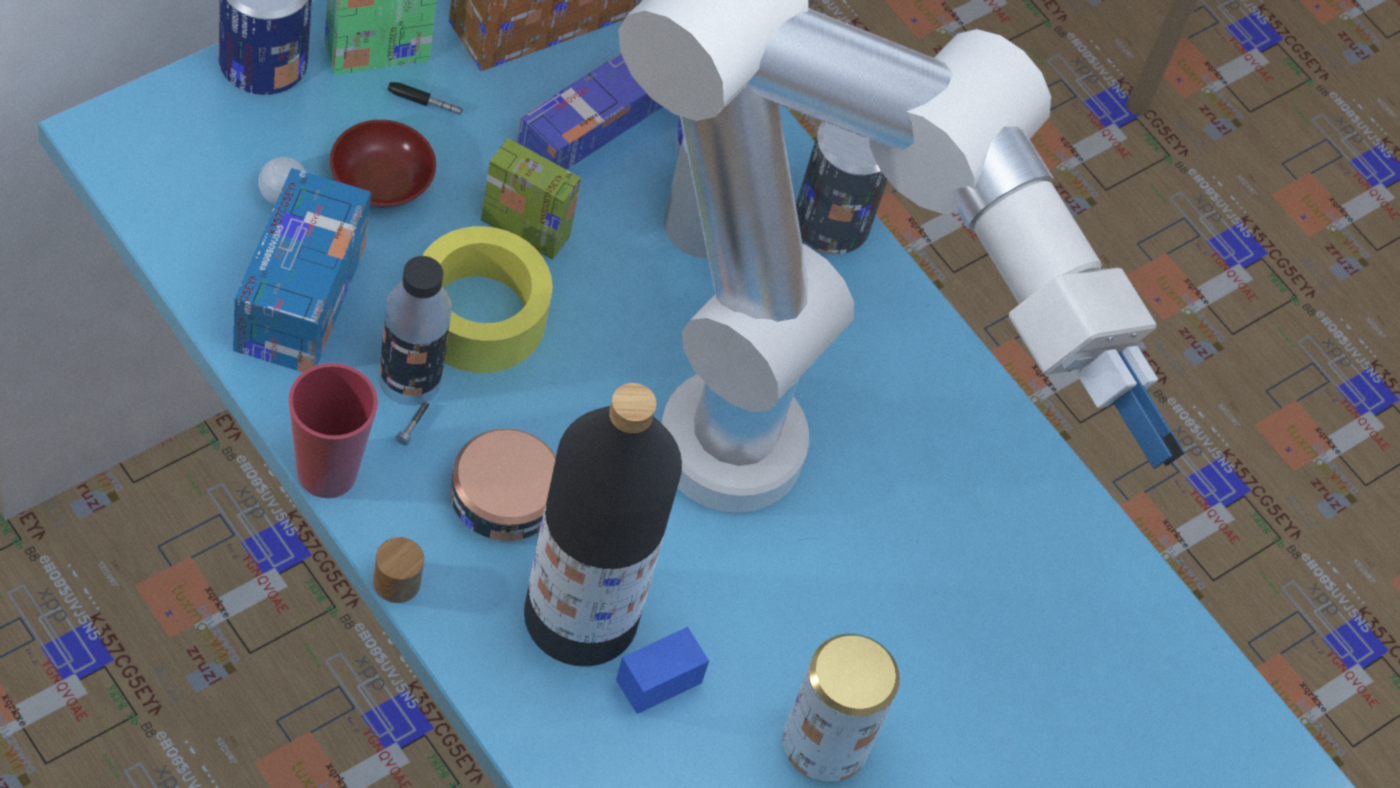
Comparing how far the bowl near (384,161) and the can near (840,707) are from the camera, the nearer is the can.
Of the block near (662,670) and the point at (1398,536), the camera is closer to the block near (662,670).
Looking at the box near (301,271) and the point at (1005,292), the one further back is the point at (1005,292).
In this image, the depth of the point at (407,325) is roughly 228 cm.
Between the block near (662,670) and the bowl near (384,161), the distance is 52 cm.
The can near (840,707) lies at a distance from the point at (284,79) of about 74 cm.
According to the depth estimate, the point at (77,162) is 244 cm from the camera.
